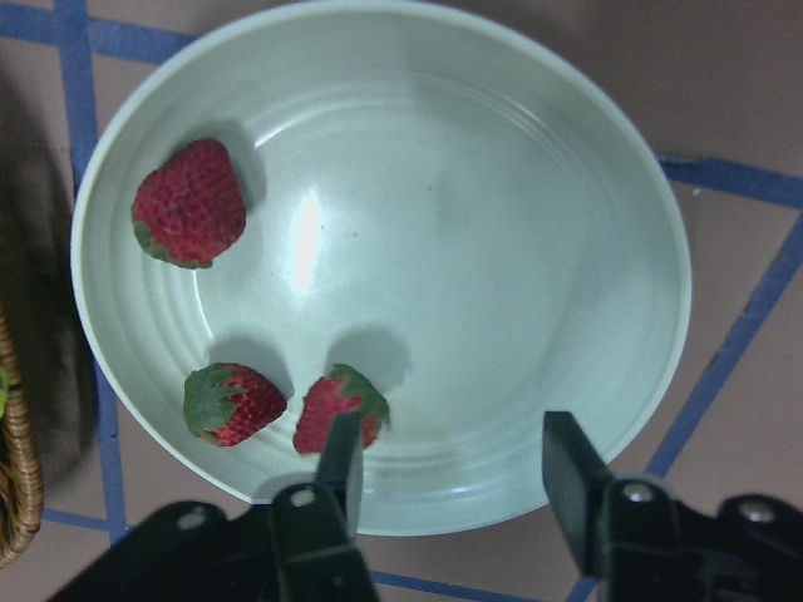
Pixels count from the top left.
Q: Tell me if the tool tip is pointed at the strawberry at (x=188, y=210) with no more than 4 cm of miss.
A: No.
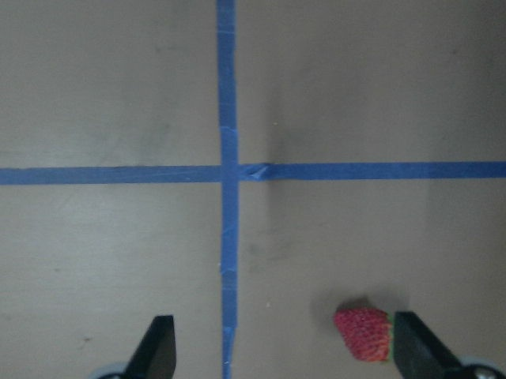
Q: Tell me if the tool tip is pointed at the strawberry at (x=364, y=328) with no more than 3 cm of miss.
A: No.
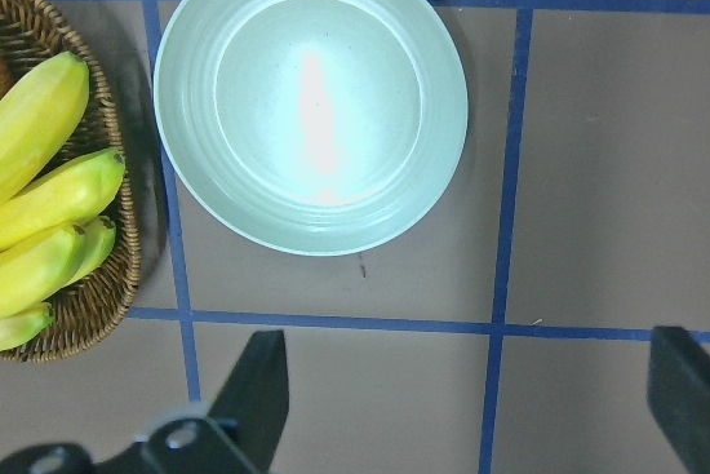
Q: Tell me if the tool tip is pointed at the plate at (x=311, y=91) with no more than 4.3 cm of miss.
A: No.
